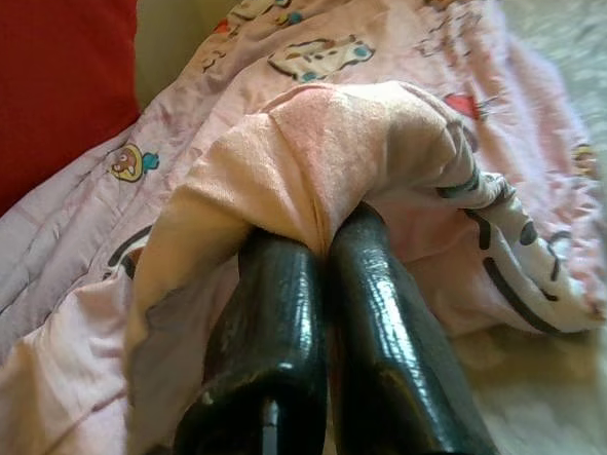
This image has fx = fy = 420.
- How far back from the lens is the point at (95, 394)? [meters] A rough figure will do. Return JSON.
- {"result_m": 0.32}
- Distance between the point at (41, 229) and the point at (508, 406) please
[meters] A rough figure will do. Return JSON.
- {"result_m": 0.55}
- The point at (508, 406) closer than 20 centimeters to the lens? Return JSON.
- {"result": false}
